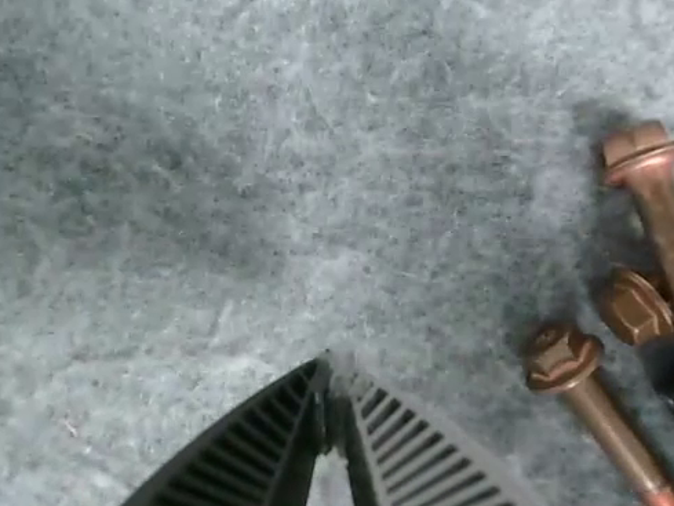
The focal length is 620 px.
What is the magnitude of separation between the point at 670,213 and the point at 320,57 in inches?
3.55

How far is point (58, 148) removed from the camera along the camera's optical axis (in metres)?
0.161

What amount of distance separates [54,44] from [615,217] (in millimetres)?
146

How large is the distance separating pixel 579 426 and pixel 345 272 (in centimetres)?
7.1

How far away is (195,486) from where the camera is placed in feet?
0.302

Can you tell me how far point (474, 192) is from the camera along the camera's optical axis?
0.509 feet

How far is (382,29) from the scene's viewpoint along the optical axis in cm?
15.6

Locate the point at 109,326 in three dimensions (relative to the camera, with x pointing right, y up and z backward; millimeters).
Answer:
(-58, -19, -161)

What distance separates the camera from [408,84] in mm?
156

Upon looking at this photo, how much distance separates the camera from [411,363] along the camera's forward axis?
0.157 metres

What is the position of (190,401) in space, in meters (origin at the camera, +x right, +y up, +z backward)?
(-0.038, -0.038, -0.160)

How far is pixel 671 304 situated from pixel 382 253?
68mm

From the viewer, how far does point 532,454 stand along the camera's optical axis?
15.5 cm

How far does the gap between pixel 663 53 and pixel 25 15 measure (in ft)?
0.518

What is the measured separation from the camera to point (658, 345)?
0.154 metres

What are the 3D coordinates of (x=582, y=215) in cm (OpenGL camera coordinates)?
(6.1, 0.9, -15.4)

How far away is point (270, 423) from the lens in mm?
107

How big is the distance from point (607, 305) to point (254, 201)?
0.294ft
